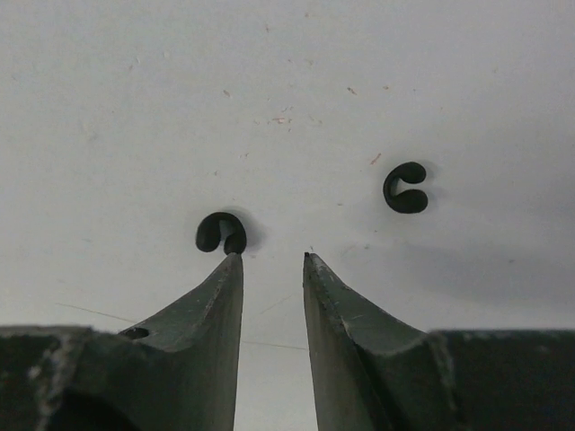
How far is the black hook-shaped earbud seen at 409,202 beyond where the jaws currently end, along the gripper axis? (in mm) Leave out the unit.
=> 53
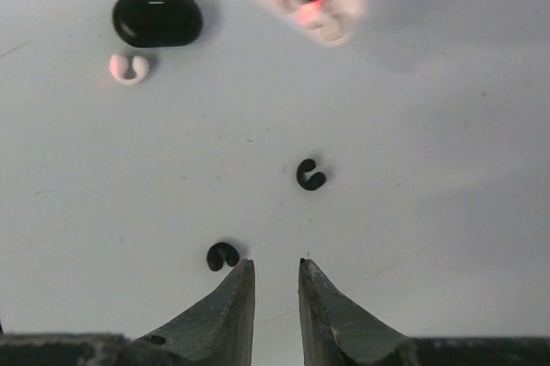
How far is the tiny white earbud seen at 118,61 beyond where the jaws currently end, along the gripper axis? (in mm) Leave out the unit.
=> 209
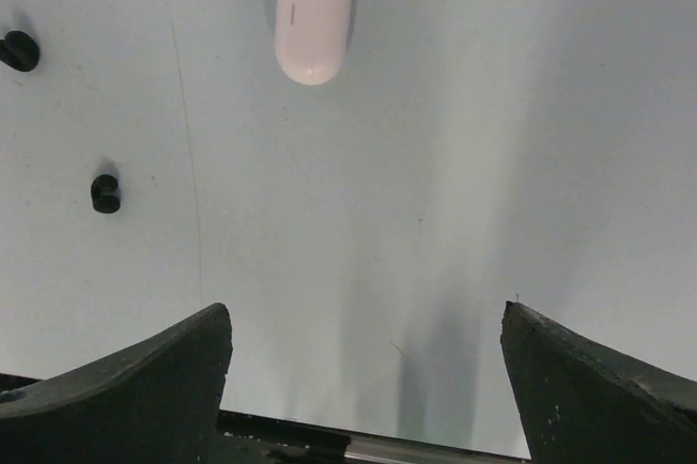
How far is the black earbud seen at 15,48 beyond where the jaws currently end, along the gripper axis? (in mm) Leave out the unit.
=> 201
